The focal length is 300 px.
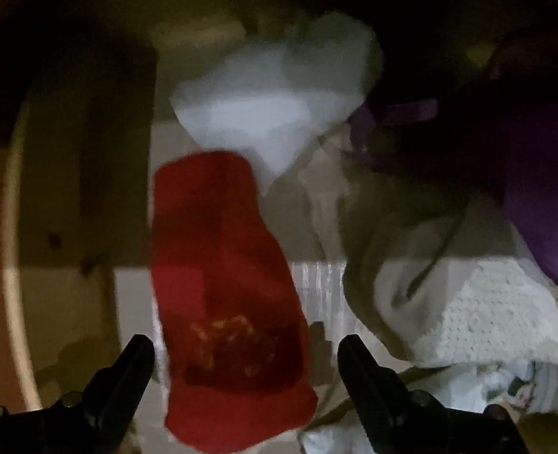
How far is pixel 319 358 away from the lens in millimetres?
137

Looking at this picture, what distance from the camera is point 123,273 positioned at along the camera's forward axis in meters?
0.139

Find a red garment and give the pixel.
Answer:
[224, 299]

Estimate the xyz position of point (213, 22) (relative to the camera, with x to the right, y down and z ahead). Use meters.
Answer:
(-0.032, -0.116, 0.135)

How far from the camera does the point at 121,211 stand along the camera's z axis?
14.2cm

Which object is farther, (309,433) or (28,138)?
(309,433)

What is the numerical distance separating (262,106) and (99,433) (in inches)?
4.78

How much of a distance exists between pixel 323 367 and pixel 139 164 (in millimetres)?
143

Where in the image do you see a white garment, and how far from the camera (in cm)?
(277,92), 10.6 cm

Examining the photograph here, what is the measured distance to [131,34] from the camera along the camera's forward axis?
130 millimetres

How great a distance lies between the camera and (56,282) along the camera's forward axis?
10.5 centimetres

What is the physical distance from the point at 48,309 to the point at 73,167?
72 mm

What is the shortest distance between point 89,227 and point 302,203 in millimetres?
111

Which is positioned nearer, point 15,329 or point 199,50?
point 15,329

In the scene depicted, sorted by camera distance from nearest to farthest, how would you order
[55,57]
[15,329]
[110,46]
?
[15,329] → [55,57] → [110,46]

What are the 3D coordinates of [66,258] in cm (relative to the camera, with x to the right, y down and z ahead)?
(-10.1, 1.3, 11.5)

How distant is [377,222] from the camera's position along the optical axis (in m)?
0.139

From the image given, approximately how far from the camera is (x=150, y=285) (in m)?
0.139

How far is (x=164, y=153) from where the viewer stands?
144 millimetres
